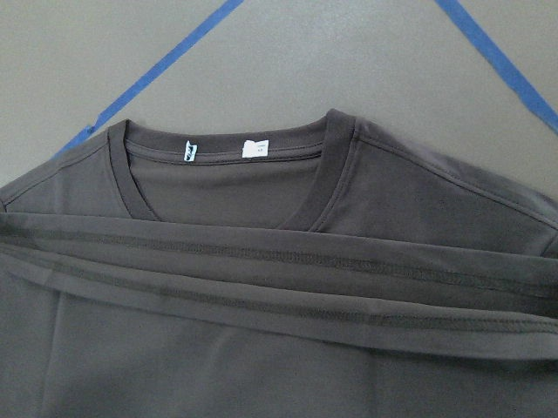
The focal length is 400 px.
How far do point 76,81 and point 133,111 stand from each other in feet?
0.228

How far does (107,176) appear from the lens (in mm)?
332

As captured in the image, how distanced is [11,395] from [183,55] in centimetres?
31.1

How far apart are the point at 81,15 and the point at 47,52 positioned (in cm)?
4.7

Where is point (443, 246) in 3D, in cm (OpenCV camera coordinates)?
(10.0, 2.3, 24.7)

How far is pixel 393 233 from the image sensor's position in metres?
0.257

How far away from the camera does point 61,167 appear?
34.9 cm

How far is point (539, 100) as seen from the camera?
23.7cm

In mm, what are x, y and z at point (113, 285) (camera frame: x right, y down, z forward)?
(-127, 59, 308)

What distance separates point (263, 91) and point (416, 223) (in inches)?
5.60

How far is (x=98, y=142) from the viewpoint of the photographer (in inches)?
13.27

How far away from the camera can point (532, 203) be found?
0.234 metres

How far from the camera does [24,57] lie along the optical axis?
37.5 centimetres

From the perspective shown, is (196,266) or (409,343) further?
(196,266)

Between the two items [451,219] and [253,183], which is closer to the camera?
[451,219]

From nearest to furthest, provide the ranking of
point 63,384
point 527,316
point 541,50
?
point 527,316 → point 541,50 → point 63,384

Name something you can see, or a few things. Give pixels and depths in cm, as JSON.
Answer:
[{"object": "collar", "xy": [236, 156], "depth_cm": 29.5}]

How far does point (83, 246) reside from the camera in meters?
0.331
